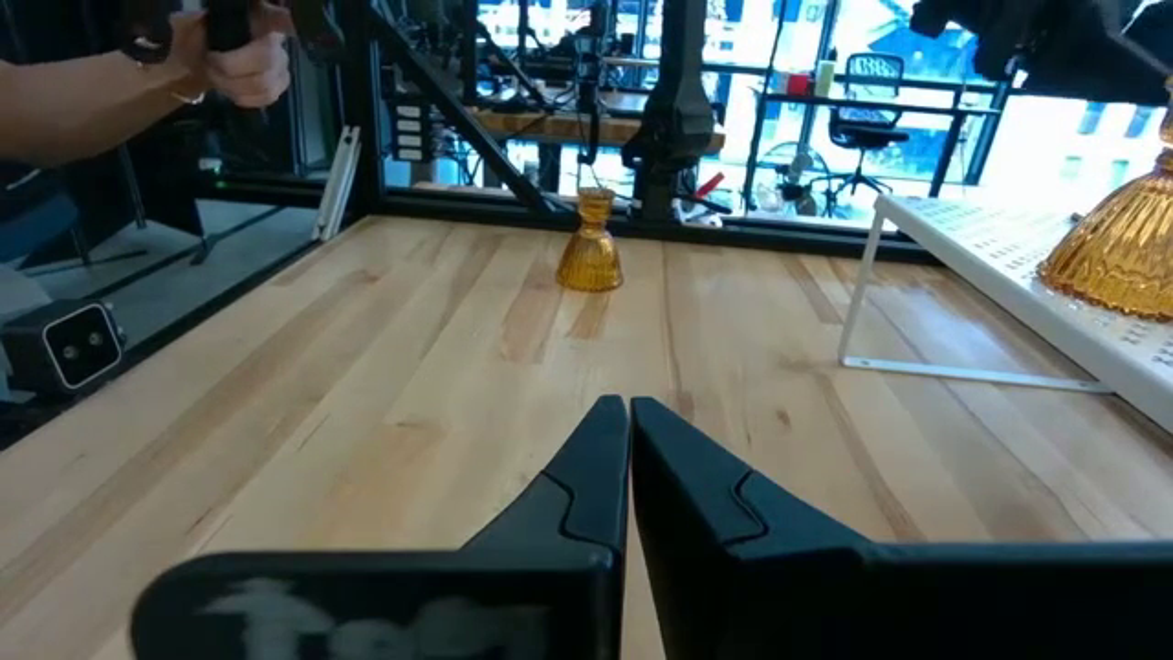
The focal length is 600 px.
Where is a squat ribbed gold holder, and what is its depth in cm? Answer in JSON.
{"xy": [589, 268], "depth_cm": 58.3}
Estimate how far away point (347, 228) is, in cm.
71.3
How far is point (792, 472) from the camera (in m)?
0.353
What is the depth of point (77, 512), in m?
0.291
